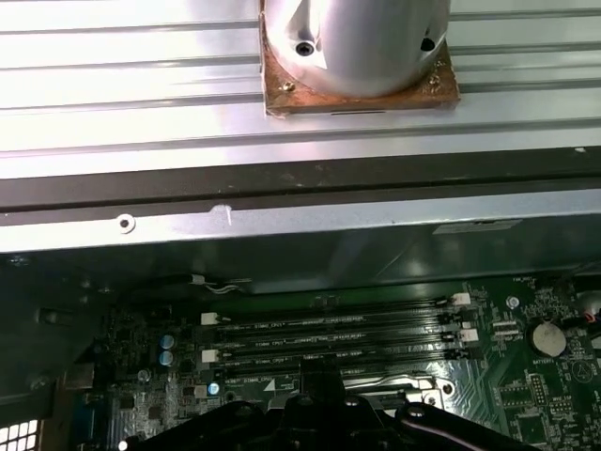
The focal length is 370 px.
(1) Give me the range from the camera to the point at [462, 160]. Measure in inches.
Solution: Close to 3.7in.
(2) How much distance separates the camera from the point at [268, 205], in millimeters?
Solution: Close to 91mm.
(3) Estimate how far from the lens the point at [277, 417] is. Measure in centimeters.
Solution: That's 11.2cm.
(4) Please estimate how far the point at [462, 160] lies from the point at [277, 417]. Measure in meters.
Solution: Somewhere around 0.090m.
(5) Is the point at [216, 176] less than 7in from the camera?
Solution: yes
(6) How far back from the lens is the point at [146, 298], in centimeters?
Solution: I'd say 20.6cm.
